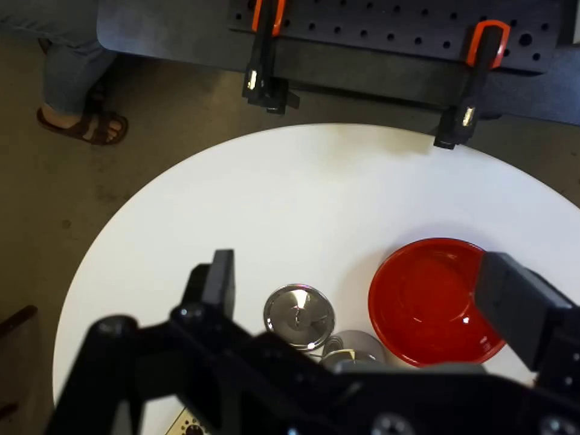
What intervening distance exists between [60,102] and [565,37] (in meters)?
1.213

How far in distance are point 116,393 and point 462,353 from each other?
51.9 centimetres

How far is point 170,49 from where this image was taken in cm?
55.7

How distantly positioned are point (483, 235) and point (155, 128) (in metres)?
1.160

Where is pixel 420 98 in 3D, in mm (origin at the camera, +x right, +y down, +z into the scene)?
(139, -127, 481)

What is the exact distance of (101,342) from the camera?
10.0 centimetres

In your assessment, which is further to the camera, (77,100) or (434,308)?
(77,100)

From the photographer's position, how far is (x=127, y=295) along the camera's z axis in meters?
0.672

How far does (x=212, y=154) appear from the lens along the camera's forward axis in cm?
60.6

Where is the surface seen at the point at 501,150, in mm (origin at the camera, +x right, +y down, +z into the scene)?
(568, -180, 1223)

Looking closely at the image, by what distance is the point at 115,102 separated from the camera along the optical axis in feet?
4.760

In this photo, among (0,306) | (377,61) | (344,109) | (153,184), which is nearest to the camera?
(377,61)

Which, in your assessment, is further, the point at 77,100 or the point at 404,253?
the point at 77,100

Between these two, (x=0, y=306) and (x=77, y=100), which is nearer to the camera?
(x=77, y=100)

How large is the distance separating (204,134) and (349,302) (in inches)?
37.59

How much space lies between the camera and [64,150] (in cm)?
152.3

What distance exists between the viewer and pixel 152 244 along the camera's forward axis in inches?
25.52

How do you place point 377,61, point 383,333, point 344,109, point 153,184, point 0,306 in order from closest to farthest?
point 377,61 → point 383,333 → point 153,184 → point 344,109 → point 0,306

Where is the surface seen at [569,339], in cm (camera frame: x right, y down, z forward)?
(6.3, 2.8, 10.3)

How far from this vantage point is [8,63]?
4.963 feet

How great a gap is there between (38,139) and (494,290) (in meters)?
1.715

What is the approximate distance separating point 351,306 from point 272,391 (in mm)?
531

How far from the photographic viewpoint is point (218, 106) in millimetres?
1377
